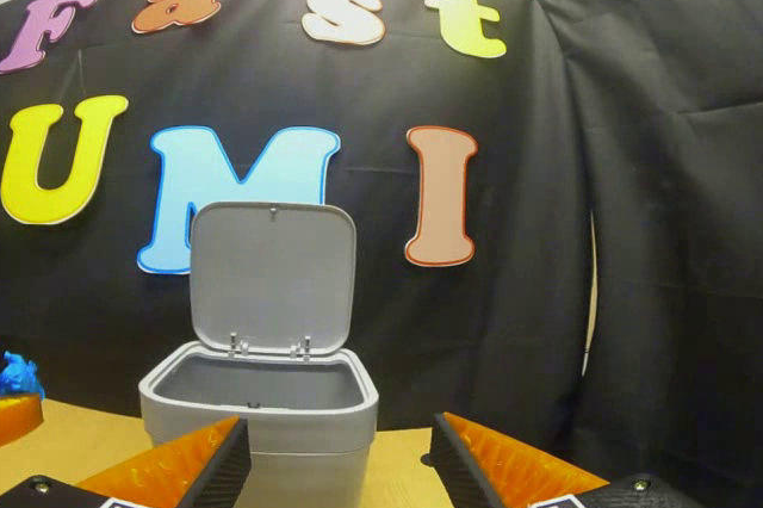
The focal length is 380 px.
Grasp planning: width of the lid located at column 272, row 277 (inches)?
7.6
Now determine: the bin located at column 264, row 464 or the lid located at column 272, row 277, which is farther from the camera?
lid
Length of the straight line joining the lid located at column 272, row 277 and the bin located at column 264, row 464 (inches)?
9.5
